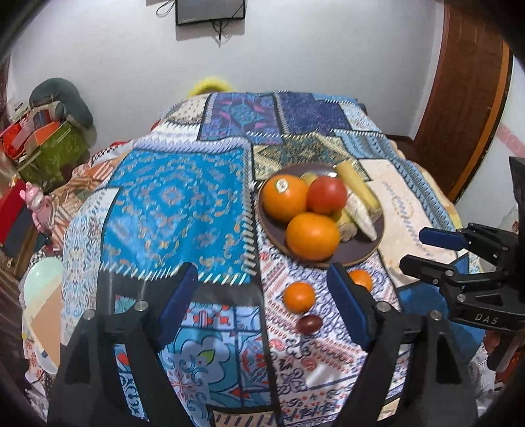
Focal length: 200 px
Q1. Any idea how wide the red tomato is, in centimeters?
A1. approx. 4.8 cm

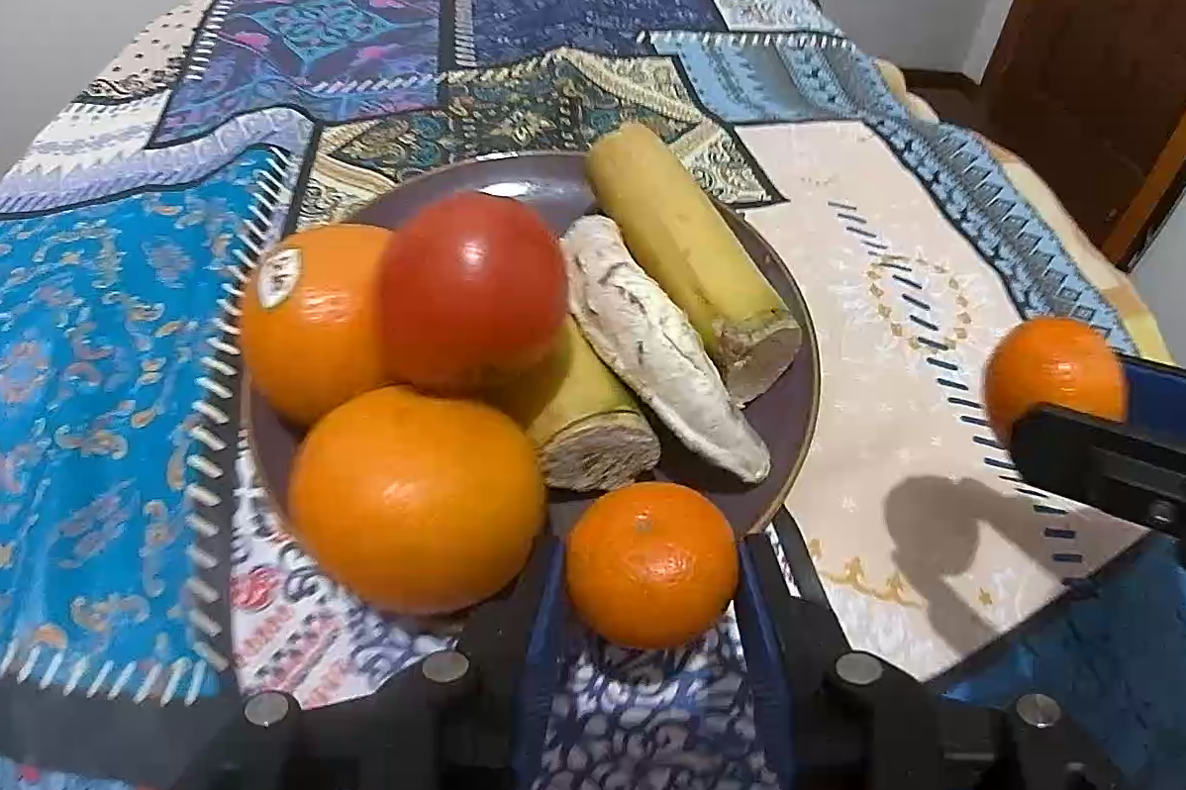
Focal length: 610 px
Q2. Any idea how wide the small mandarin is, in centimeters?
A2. approx. 3.2 cm

